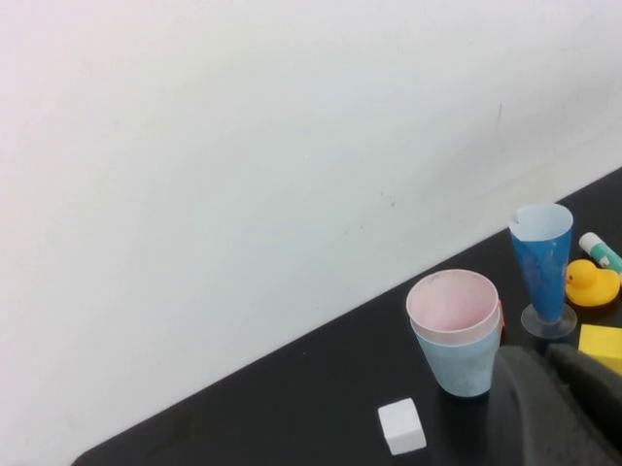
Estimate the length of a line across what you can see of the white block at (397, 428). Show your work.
Physical size ≈ 3.3 cm
Opposite edges: (384, 433), (419, 421)
Size in pixels = √((419 − 384)² + (433 − 421)²) = 37 px
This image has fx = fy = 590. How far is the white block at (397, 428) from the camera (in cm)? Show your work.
Depth = focal length × physical size ÷ size in pixels = 590 × 3.3 ÷ 37 = 52.6 cm
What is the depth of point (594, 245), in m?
0.67
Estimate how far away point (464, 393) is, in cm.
57.2
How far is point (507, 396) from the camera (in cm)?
10.3
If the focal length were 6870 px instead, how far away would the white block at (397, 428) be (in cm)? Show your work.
Depth = focal length × physical size ÷ size in pixels = 6870 × 3.3 ÷ 37 = 612.7 cm
